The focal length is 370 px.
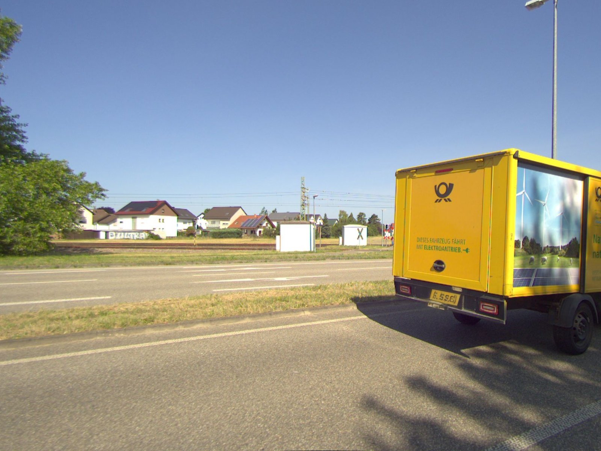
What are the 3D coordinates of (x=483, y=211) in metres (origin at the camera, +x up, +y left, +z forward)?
(0.14, -1.83, 3.57)

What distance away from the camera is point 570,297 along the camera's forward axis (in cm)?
488

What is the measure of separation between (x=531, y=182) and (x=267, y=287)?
22.2ft

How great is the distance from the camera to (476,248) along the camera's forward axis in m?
3.50

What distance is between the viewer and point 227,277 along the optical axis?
40.8 ft

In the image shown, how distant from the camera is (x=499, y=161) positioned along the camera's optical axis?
3.65m

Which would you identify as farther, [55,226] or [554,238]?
[55,226]

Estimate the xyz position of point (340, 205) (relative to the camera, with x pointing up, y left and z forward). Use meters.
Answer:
(0.23, -0.48, 4.37)

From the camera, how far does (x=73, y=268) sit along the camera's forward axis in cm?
1589

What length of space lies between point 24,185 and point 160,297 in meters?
19.1

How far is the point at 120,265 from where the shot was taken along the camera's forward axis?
17613 mm

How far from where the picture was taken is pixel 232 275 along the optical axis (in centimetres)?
1294

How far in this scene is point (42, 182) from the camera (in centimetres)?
2653

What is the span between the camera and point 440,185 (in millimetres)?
3208

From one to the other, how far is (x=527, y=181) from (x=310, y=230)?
91.0ft

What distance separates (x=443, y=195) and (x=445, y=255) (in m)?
0.52

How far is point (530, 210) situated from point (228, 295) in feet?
20.5

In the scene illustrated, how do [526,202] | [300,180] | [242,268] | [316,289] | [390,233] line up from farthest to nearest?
[300,180]
[242,268]
[316,289]
[526,202]
[390,233]

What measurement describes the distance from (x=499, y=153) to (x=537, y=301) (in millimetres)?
1649

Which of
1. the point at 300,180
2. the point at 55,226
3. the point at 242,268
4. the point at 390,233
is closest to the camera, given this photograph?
the point at 390,233

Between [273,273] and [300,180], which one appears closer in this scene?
[273,273]

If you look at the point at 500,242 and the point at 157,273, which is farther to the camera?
the point at 157,273

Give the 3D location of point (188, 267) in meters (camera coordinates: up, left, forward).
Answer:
(-1.71, 4.67, 15.91)
